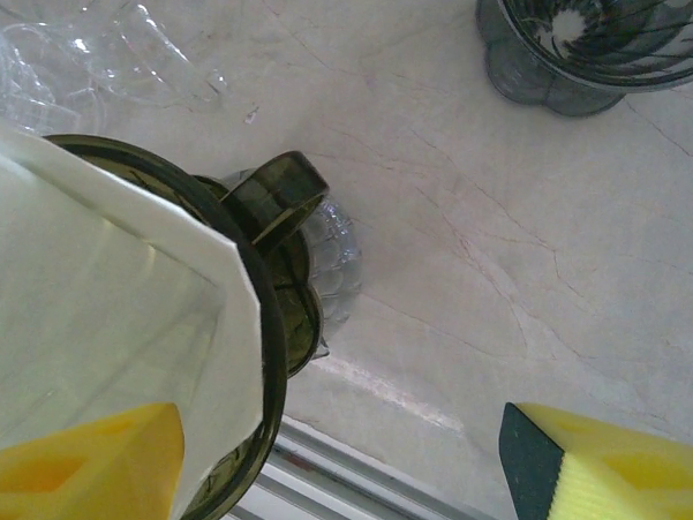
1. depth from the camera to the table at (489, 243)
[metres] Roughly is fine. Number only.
0.26
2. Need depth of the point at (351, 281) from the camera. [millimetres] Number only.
272
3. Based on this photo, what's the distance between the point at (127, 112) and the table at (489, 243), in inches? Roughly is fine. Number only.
9
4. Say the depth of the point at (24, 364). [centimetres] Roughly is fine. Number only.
12
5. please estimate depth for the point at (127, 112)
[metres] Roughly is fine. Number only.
0.28
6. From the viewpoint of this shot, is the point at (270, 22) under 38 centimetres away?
Yes
